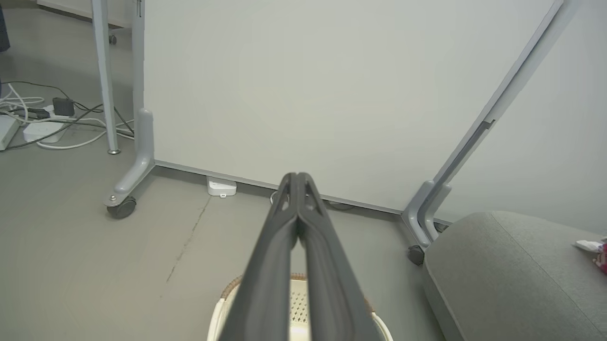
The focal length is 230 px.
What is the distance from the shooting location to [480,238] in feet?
1.73

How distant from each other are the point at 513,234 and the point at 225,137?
2.523ft

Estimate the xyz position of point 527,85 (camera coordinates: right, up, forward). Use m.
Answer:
(0.671, 0.234, 0.667)

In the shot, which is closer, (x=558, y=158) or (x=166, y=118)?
(x=166, y=118)

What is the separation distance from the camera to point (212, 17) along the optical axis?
545 millimetres

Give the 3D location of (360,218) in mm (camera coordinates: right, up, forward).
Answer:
(228, -223, 928)

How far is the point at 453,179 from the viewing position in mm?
850

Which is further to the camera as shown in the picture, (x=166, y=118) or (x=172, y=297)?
(x=166, y=118)

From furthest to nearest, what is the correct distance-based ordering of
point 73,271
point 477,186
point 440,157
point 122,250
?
point 477,186 > point 440,157 > point 122,250 > point 73,271

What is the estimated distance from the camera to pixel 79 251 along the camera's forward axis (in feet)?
1.69

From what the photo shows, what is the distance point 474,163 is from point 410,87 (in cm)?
40.4

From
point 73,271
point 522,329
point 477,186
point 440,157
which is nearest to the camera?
point 522,329

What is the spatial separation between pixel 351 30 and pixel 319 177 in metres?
0.46

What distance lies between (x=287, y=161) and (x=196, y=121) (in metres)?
0.30

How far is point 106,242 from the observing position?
552mm

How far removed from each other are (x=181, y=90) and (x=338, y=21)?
452 mm

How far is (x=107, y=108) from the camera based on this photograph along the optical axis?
2.460 ft

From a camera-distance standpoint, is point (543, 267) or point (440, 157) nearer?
point (543, 267)

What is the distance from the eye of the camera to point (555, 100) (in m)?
0.69

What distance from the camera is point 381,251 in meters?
0.81

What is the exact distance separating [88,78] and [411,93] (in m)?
1.63

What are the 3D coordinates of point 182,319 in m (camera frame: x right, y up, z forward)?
(-0.253, -0.329, 0.471)

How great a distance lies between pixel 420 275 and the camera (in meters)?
0.77
